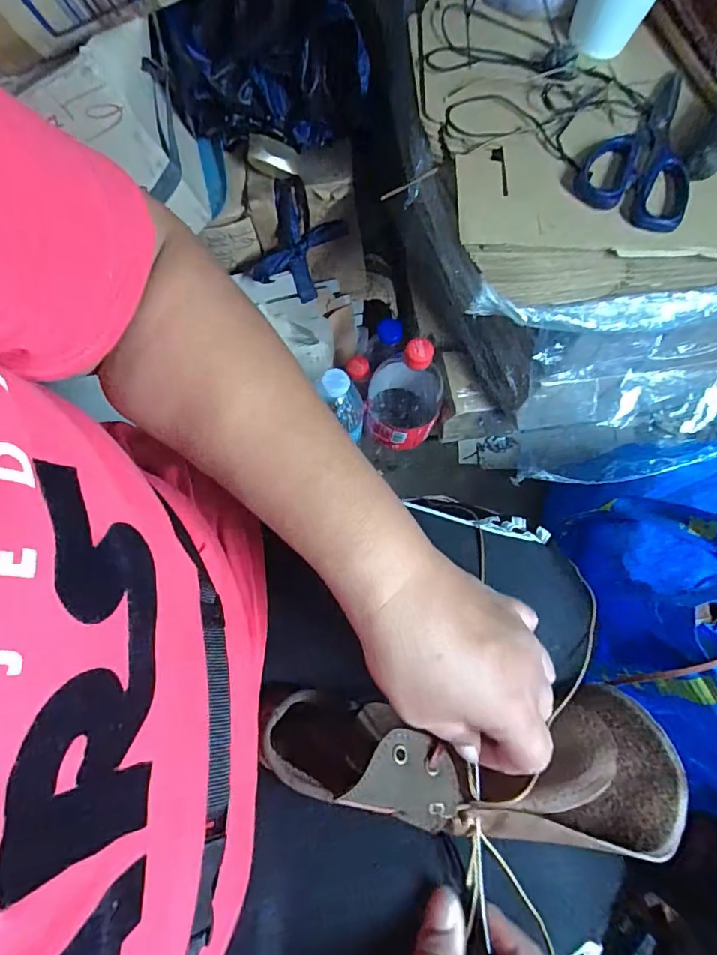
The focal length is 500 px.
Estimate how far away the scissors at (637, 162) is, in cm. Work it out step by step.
Edges: (669, 74), (669, 233)
Real span parallel to the image plane ≈ 12.8 cm
Apparent span = 233 − 74 = 159 px
Depth = focal length × real span ÷ apparent span = 500 × 12.8 ÷ 159 = 40.3 cm
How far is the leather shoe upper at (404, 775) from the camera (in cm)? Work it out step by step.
Edges: (260, 729), (689, 789)
Real span parallel to the image plane ≈ 25.6 cm
Apparent span = √((689 − 260)² + (789 − 729)²) = 433 px
Depth = focal length × real span ÷ apparent span = 500 × 25.6 ÷ 433 = 29.6 cm
